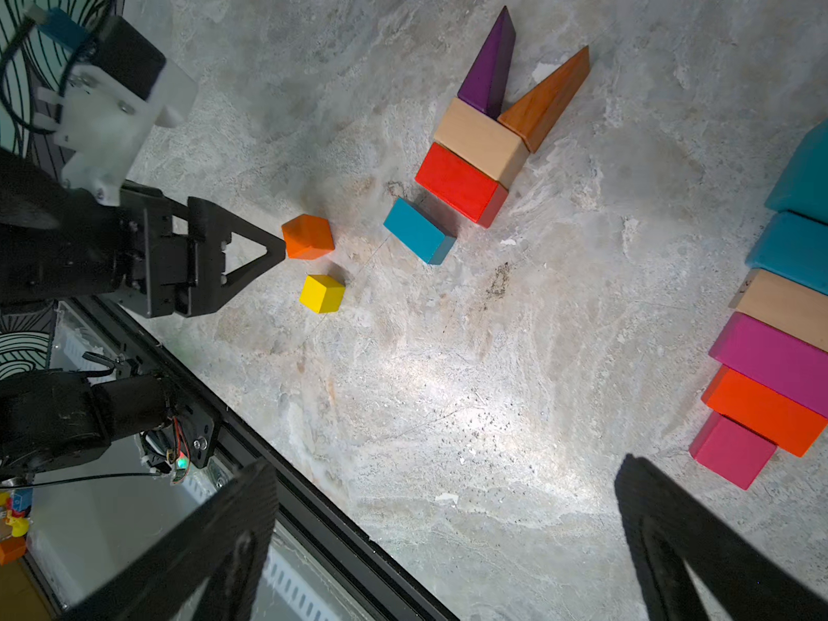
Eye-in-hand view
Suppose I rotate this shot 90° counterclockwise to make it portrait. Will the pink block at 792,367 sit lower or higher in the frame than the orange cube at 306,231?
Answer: higher
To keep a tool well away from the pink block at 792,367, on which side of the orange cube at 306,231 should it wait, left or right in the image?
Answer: left
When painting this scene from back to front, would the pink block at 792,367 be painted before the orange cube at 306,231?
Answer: no
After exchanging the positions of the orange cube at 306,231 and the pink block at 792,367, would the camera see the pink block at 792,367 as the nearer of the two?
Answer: no
